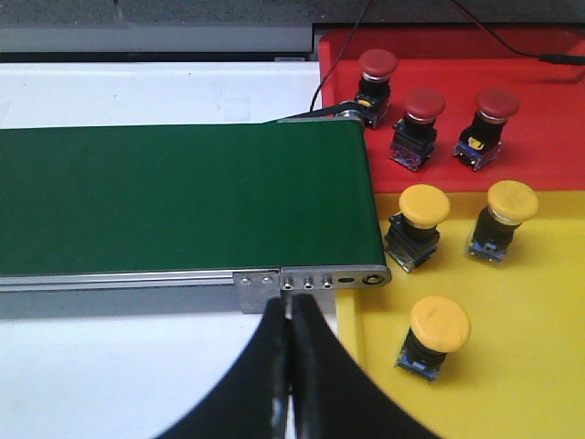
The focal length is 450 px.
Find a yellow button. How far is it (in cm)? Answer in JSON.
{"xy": [440, 322], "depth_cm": 28.6}
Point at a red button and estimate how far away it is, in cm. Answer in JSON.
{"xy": [496, 102], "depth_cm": 40.5}
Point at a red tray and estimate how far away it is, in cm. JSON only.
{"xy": [455, 61], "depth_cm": 56.4}
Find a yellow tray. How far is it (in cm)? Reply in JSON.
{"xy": [515, 381], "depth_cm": 33.4}
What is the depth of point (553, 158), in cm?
46.6
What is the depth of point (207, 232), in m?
0.338
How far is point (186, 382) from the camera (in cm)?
34.3
